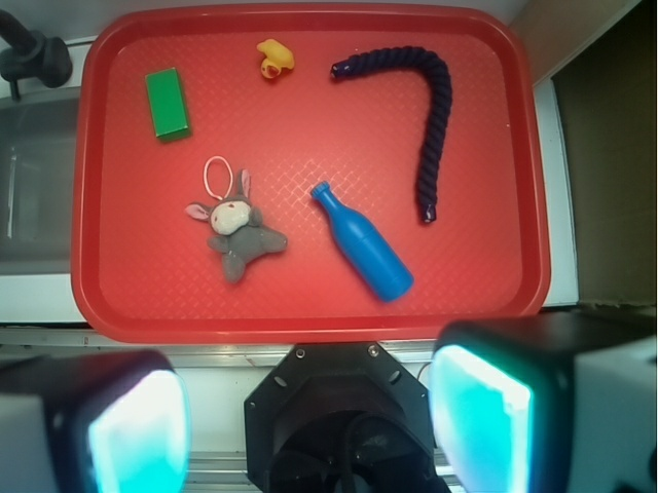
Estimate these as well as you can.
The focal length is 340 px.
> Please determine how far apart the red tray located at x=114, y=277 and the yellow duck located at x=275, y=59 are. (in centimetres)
~24.1 cm
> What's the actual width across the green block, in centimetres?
~3.1 cm
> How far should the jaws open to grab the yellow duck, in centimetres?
~2.8 cm
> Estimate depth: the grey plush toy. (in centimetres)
~28.5 cm
